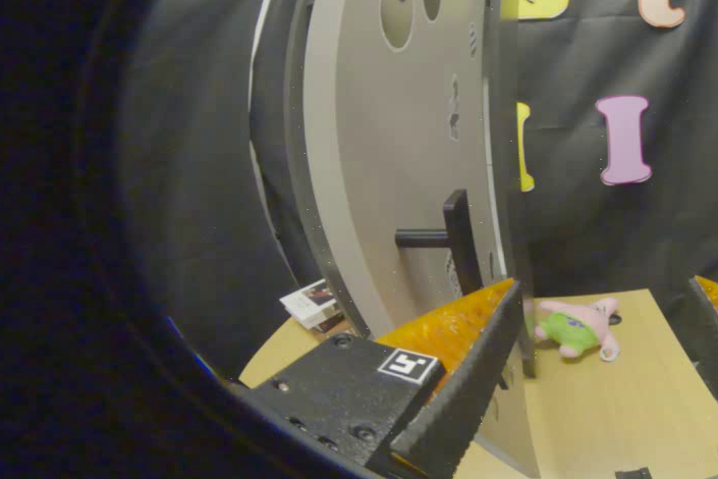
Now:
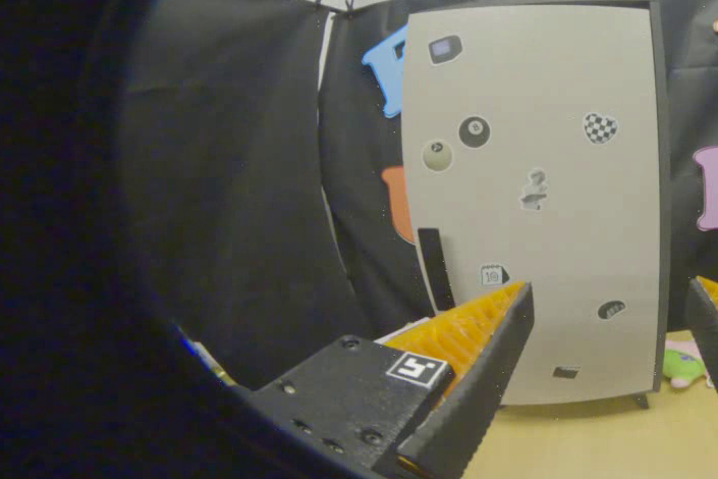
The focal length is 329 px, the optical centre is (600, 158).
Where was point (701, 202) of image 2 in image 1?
[604, 154]
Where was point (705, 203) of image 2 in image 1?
[609, 155]
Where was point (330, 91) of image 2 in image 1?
[264, 57]
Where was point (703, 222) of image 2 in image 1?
[607, 176]
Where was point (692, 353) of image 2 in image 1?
[582, 318]
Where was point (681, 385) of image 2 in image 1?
[571, 355]
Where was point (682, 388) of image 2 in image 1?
[573, 358]
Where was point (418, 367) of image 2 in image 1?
on the gripper
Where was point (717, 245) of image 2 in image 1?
[624, 201]
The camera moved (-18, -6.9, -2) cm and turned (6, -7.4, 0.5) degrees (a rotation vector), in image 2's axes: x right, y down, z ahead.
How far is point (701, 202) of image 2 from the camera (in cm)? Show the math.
In image 1: (604, 154)
Lens distortion: too large to triangulate
Depth ≈ 103.3 cm
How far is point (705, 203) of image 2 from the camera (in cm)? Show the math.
In image 1: (609, 155)
Lens distortion: too large to triangulate
Depth ≈ 103.2 cm
